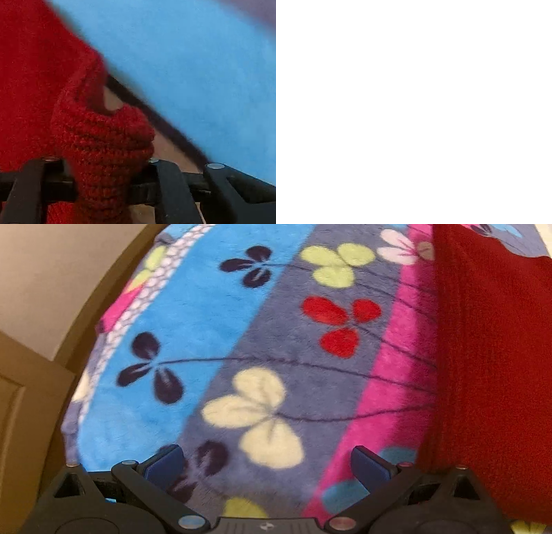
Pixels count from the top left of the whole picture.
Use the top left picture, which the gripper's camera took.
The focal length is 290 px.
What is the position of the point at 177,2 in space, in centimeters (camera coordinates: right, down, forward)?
(3.4, -8.9, 23.2)

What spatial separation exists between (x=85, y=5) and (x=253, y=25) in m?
0.16

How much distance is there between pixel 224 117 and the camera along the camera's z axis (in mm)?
192

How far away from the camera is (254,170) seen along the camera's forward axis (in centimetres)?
17.6

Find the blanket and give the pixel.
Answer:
[223,49]

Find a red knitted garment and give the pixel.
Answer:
[9,88]

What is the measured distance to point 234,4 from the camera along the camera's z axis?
0.21 m

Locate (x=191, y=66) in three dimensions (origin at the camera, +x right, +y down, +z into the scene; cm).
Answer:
(3.9, -3.2, 21.1)

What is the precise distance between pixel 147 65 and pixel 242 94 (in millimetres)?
75

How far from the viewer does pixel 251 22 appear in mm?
205

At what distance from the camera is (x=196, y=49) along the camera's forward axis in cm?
21.3

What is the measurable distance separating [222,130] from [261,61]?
56 mm

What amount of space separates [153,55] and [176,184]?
0.502ft

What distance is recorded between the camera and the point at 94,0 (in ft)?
0.87

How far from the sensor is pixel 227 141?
186 millimetres

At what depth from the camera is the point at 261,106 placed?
0.19m
